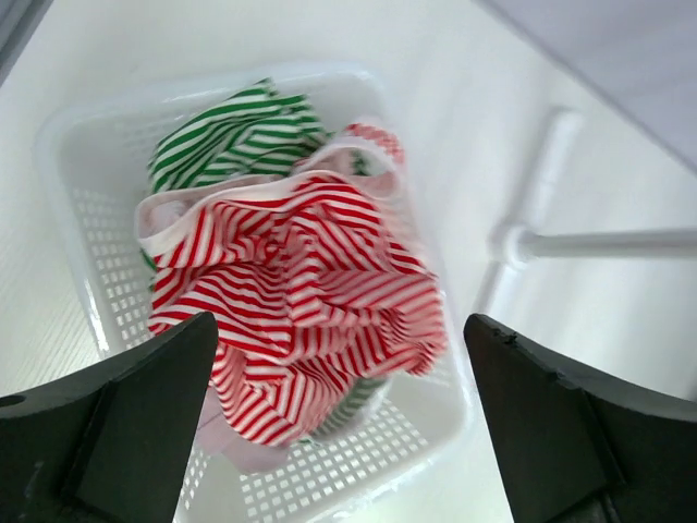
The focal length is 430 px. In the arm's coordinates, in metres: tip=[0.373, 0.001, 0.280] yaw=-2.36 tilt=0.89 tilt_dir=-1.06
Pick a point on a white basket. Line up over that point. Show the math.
White basket: at (95, 146)
Going straight down, the gripper lands at: (280, 291)
Error right in the picture ≈ -0.122 m
Error up in the picture ≈ 0.100 m
Picture right, in the arm's axes = (cos(yaw), sin(yaw)) = (cos(-2.36), sin(-2.36)) = (-0.710, -0.704)
Picture up, in the arm's axes = (-sin(yaw), cos(yaw)) = (0.704, -0.710)
Move = error right × picture right + error up × picture up = -0.122 × (-0.710, -0.704) + 0.100 × (0.704, -0.710) = (0.157, 0.015) m
Target = tip + move = (0.373, 0.001) + (0.157, 0.015) = (0.530, 0.016) m
Length of the move = √(0.157² + 0.015²) = 0.158 m
Lined up already (within 0.02 m)? 0.158 ≥ 0.02, so no
